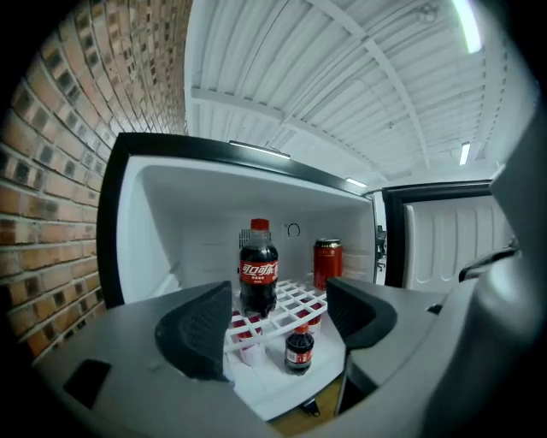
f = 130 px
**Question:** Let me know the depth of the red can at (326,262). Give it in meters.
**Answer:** 0.249

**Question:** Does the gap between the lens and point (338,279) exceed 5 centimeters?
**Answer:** Yes

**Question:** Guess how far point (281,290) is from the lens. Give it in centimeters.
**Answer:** 27.2

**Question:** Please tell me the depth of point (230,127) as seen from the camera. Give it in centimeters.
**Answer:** 180.0

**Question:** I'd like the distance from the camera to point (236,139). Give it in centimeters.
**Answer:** 212.0

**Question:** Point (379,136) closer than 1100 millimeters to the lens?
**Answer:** No

